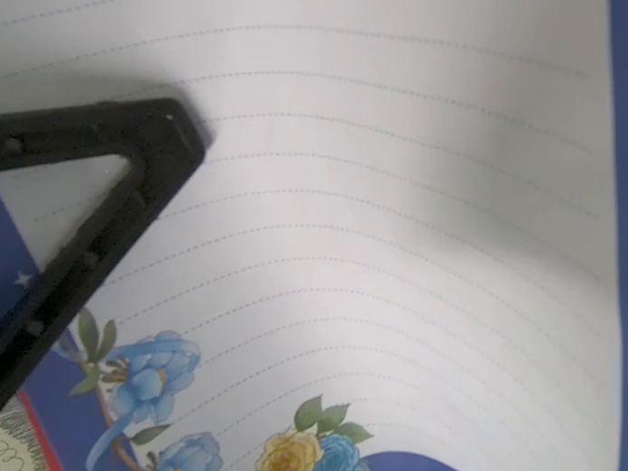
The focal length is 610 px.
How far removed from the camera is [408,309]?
0.467 feet

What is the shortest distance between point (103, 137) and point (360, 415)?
9.8cm

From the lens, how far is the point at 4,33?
142mm

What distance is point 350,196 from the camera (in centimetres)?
13.3

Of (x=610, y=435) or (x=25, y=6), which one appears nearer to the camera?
(x=610, y=435)

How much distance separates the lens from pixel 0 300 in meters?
0.15

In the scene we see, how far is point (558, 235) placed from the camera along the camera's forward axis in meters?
0.10

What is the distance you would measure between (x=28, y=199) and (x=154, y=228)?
0.03 meters

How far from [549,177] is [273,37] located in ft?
0.20

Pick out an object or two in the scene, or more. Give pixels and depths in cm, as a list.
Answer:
- blue-bordered sheet [315,11]: 10.8 cm

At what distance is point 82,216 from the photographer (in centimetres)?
14.2

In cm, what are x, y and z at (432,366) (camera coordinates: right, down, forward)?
(3.0, 3.0, 15.0)

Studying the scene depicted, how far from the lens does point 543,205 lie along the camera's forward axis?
0.309 ft

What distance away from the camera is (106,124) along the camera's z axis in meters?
0.12

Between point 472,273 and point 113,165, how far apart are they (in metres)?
0.07

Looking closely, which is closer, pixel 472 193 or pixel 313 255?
pixel 472 193

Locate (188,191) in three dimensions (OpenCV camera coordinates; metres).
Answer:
(-0.027, -0.010, 0.153)

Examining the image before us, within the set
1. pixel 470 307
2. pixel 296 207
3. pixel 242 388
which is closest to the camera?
pixel 470 307
